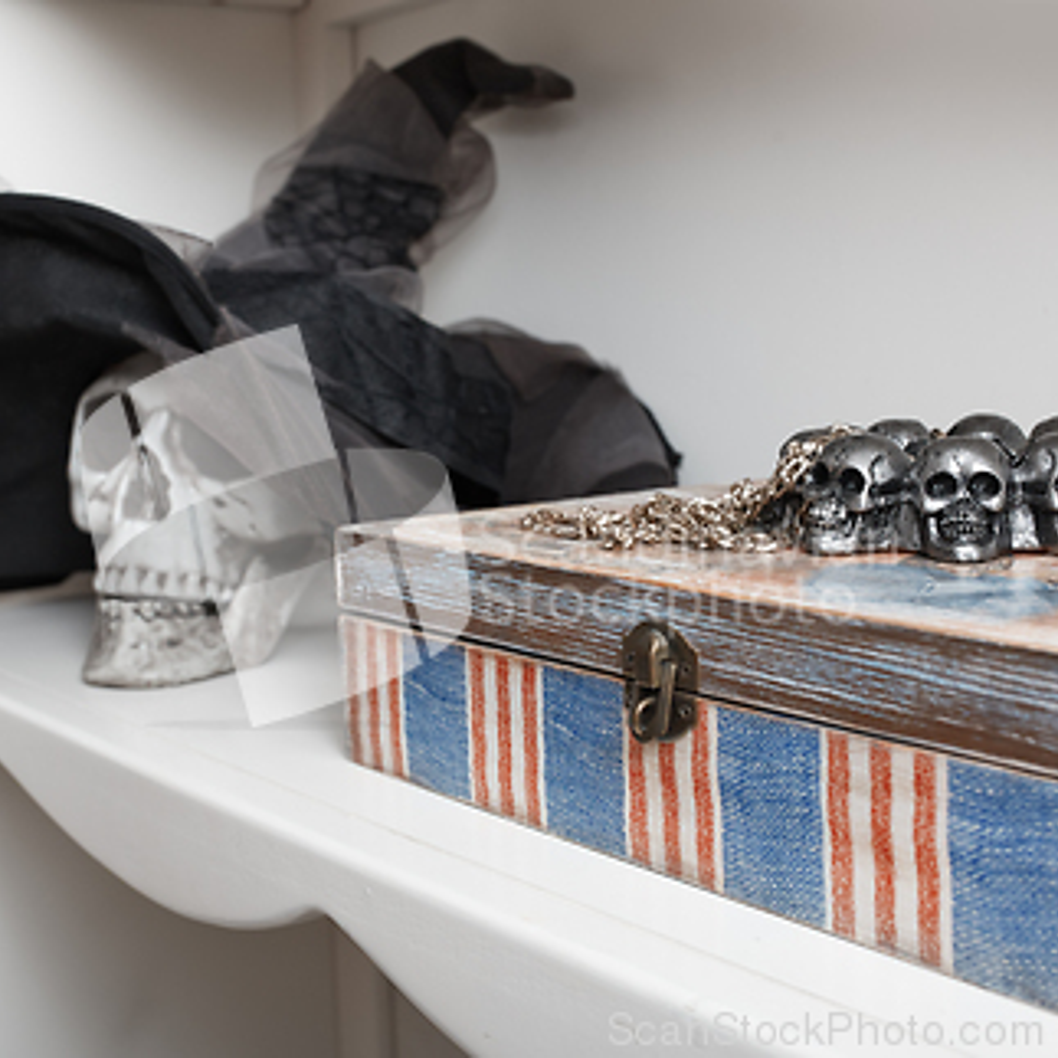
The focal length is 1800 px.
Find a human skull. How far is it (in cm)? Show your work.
Position in the image: (178, 545)
Edge pixels: (126, 365), (214, 673)
Size in the image = sqrt((214 - 126)^2 + (673 - 365)^2) = 320 px
Physical size ≈ 13.6 cm
Depth = focal length * physical size / size in the image = 1800 * 13.6 / 320 = 76.5 cm
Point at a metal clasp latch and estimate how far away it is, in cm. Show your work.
Position in the image: (660, 682)
Edge pixels: (653, 623), (663, 738)
Size in the image = sqrt((663 - 653)^2 + (738 - 623)^2) = 115 px
Physical size ≈ 3.3 cm
Depth = focal length * physical size / size in the image = 1800 * 3.3 / 115 = 51.7 cm
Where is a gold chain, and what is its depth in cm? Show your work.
Position in the image: (696, 512)
Edge pixels: (525, 529), (856, 430)
Size in the image = sqrt((856 - 525)^2 + (529 - 430)^2) = 345 px
Physical size ≈ 11.2 cm
Depth = focal length * physical size / size in the image = 1800 * 11.2 / 345 = 58.4 cm
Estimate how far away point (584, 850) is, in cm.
55.6
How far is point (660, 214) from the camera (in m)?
0.859
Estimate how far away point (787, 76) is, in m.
0.786
